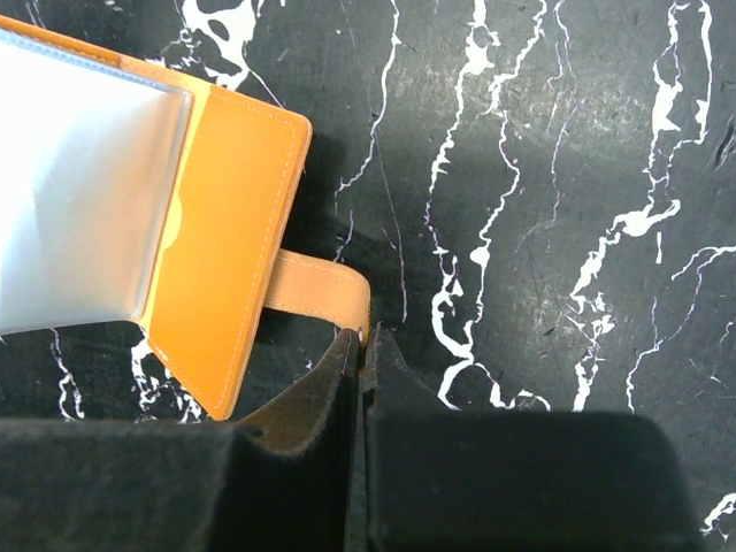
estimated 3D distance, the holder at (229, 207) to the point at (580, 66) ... 127 millimeters
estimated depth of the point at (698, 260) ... 173 millimeters
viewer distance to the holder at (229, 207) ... 165 millimeters
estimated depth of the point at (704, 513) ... 195 millimeters
